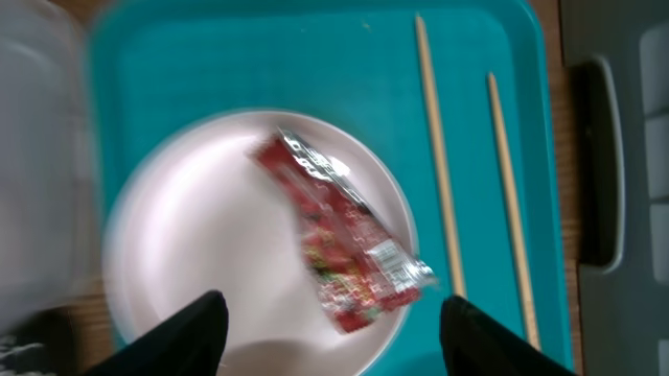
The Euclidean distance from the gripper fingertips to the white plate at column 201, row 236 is 155 millimetres.
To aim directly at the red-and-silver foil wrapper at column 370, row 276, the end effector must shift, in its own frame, down.
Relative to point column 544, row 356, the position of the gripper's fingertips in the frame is higher.
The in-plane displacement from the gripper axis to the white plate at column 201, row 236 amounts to 88 millimetres to the left and 54 millimetres down.
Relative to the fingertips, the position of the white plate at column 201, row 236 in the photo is higher.
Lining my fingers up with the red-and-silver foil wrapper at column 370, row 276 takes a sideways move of 23 millimetres to the right.
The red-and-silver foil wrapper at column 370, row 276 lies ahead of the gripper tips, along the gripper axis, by 96 millimetres.
